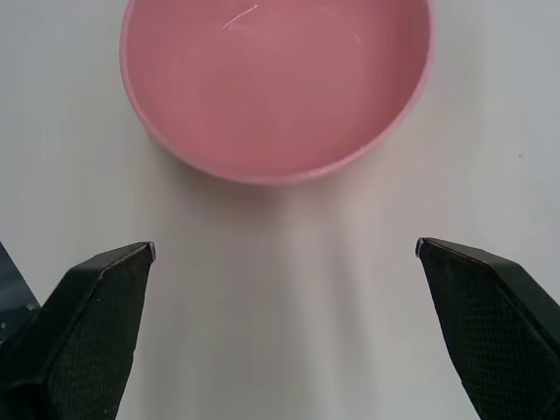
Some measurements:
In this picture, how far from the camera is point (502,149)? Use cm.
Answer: ~21.5 cm
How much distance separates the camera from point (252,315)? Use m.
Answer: ~0.203 m
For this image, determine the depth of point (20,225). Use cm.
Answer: ~22.5 cm
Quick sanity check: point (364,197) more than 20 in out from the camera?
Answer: No
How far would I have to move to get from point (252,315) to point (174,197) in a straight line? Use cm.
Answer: ~8.0 cm
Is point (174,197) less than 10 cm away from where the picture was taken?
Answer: No
